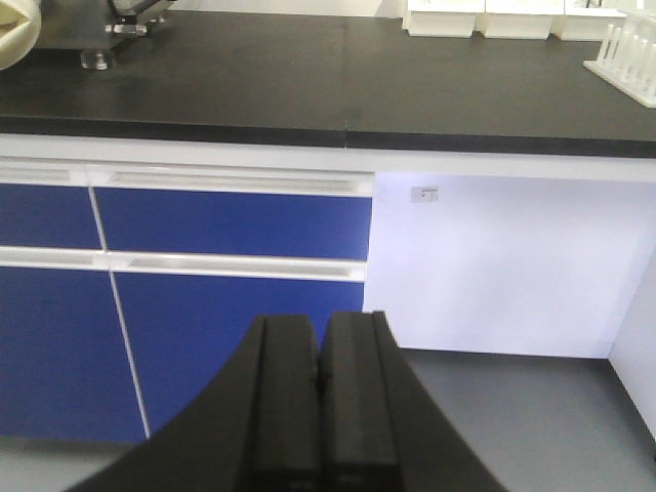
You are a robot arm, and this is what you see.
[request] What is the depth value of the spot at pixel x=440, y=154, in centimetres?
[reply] 63.6
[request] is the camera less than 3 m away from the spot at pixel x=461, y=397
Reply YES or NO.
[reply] YES
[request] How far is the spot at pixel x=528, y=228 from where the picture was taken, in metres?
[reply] 1.082
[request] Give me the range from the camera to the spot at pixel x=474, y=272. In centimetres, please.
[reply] 114.9
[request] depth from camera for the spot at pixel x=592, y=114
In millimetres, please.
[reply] 722
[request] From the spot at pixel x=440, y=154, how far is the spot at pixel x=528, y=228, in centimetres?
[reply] 54.2
